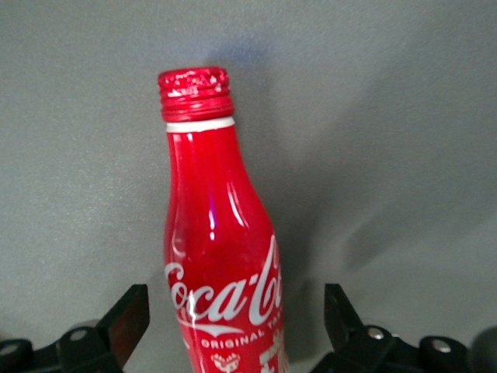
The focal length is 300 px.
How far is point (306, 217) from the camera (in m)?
0.159
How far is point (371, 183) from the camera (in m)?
0.153
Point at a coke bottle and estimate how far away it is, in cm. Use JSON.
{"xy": [221, 256], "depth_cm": 11.0}
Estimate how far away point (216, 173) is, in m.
0.109
